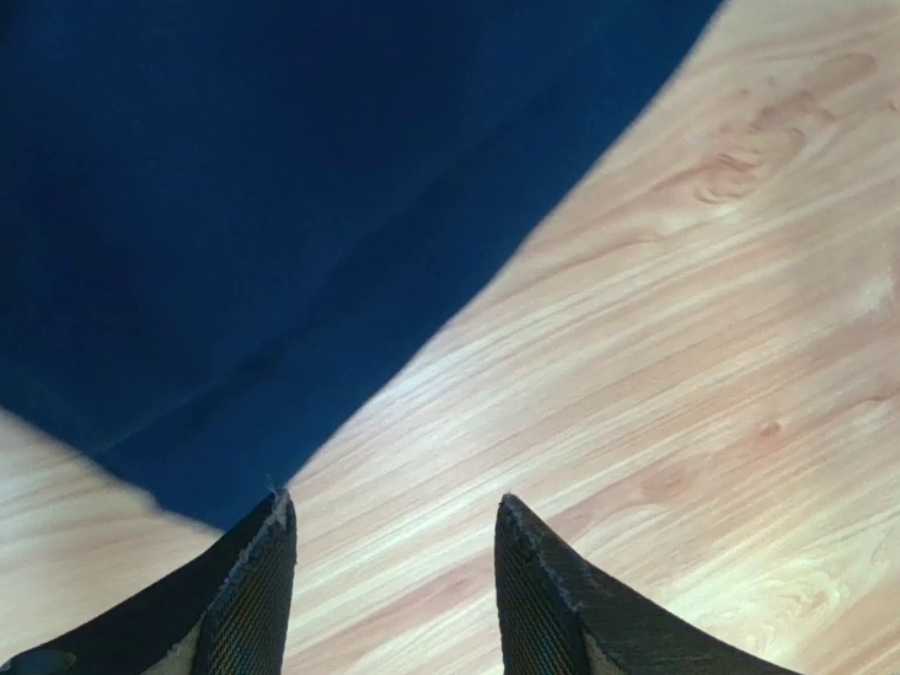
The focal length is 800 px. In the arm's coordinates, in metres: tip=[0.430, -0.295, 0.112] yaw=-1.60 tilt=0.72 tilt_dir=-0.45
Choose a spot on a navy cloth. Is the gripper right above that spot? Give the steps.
Navy cloth: at (181, 173)
Spot straight below the gripper: (287, 405)
Gap right in the image ≈ -0.028 m
Gap up in the image ≈ 0.064 m
Image right, in the arm's axes = (cos(yaw), sin(yaw)) = (cos(-1.60), sin(-1.60)) = (-0.029, -1.000)
Image up, in the arm's axes = (-sin(yaw), cos(yaw)) = (1.000, -0.029)
Move = gap right × image right + gap up × image up = -0.028 × (-0.029, -1.000) + 0.064 × (1.000, -0.029) = (0.065, 0.026) m
Goal = tip + move = (0.430, -0.295) + (0.065, 0.026) = (0.495, -0.269) m
Distance to move = √(0.065² + 0.026²) = 0.070 m
Lined up (within 0.02 m)? 0.070 ≥ 0.02, so no
